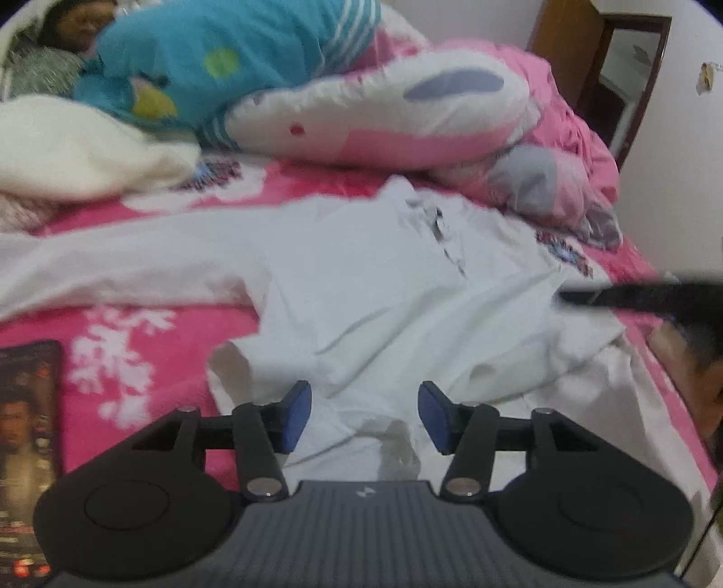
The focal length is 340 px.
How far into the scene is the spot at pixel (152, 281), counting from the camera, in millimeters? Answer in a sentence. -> The depth of the spot at pixel (152, 281) is 210 millimeters.
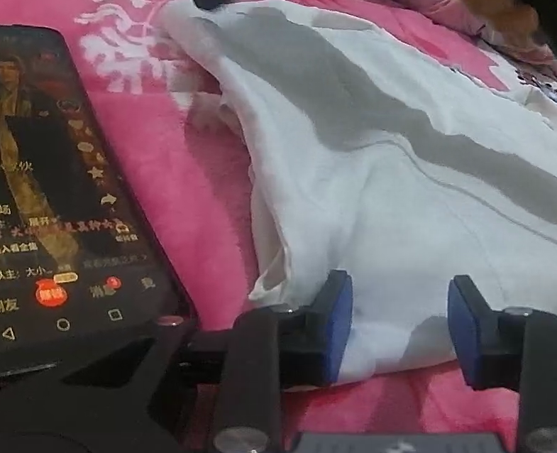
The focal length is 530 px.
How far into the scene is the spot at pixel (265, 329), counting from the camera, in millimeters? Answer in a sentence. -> The depth of the spot at pixel (265, 329) is 98 millimeters.
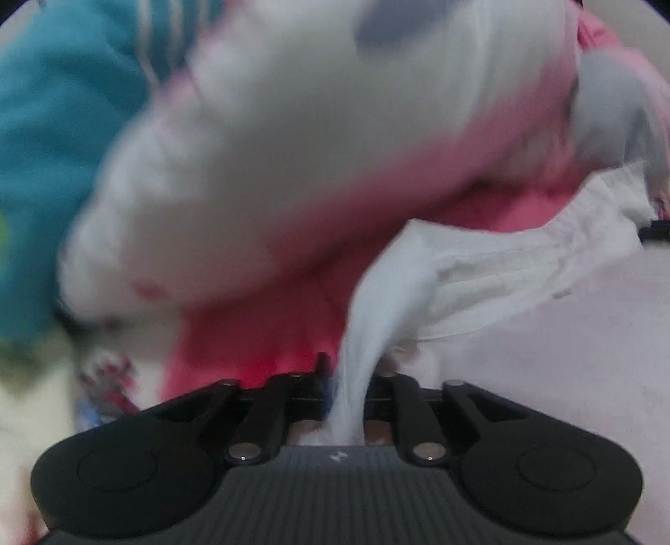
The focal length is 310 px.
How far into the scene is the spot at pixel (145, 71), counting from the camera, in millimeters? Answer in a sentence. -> The depth of the spot at pixel (145, 71) is 190 millimeters.
